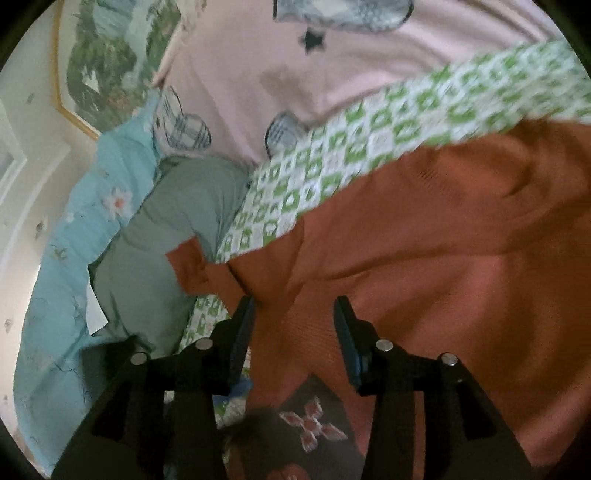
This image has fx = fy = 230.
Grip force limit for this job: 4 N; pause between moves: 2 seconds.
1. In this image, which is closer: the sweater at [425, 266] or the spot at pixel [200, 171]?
The sweater at [425, 266].
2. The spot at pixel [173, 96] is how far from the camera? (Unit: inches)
Around 16.5 inches.
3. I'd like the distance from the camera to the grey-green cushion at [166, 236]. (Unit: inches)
Around 18.7 inches.
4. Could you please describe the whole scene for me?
A rust-coloured garment is spread over a green-and-white checked cloth, with a dark patterned piece of fabric near the gripper. Behind it are a pink fabric with heart and star shapes, a grey-green cushion and a light blue floral fabric. Part of a framed picture is visible at the upper left, and two black gripper fingers reach in from the bottom.
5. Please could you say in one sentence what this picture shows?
It shows a black two-fingered gripper over a rust-coloured garment laid on a checked cloth, with a cushion and other soft fabrics around it.
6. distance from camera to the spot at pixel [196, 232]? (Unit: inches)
Around 19.8 inches.
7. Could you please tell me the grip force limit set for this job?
4 N
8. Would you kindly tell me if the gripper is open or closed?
It is open.
